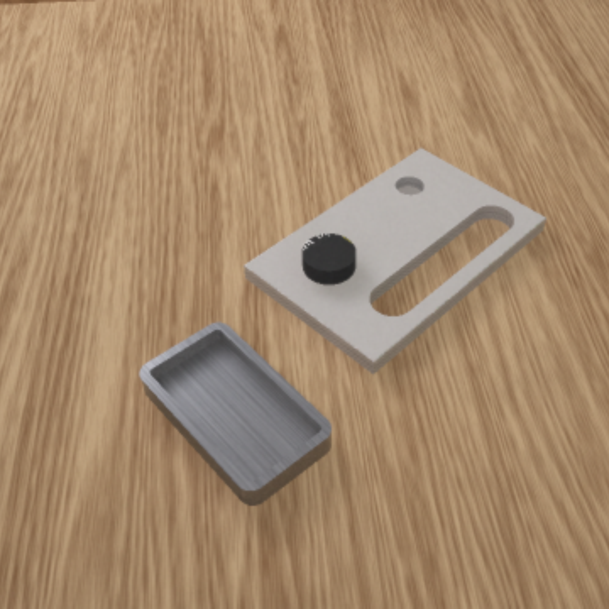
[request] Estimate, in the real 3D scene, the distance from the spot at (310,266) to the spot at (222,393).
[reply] 8 centimeters.
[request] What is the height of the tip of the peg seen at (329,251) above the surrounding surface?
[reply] 1 centimeter.
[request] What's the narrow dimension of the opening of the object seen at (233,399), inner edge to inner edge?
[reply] 4 centimeters.
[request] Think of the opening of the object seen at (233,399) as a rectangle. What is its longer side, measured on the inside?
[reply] 8 centimeters.
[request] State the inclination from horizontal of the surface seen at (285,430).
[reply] 0 deg.
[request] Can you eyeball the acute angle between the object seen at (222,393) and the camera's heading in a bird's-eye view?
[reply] 38 deg.
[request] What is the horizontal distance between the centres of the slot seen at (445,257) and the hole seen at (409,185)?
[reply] 6 centimeters.
